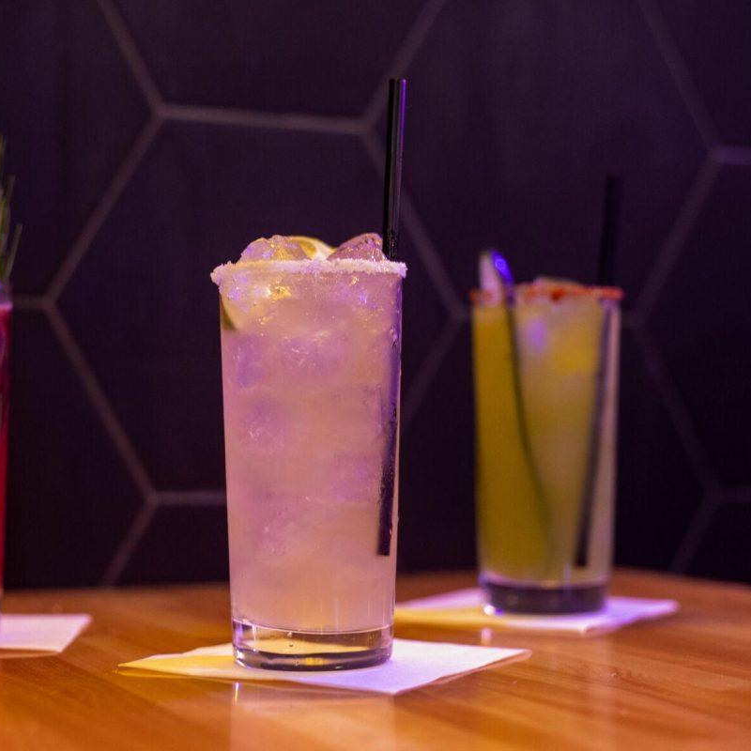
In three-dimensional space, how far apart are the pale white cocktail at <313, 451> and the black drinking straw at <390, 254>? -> roughly 8.2cm
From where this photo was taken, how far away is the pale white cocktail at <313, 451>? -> Close to 68.5cm.
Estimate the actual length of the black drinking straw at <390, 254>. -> Estimated 18.0cm.
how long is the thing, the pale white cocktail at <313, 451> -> around 15.9cm
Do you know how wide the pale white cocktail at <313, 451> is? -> The pale white cocktail at <313, 451>: about 6.3cm.
